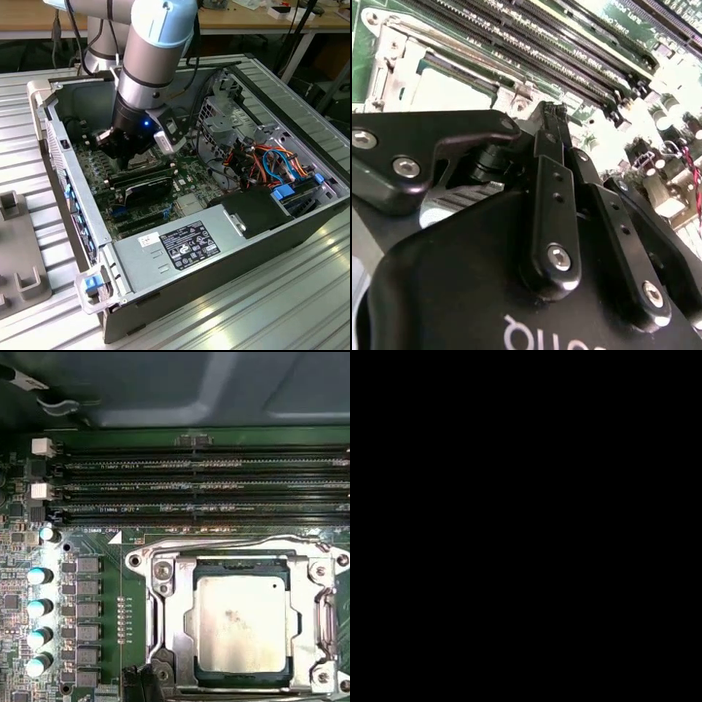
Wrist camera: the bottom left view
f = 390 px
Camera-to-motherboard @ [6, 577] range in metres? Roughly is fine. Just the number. 0.17
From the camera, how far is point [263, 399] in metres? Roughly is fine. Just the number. 0.17
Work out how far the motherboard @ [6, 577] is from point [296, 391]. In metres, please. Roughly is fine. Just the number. 0.15
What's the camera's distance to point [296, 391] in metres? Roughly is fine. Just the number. 0.16
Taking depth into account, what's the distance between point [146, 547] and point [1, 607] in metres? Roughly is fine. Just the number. 0.07
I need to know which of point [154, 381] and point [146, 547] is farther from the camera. point [146, 547]
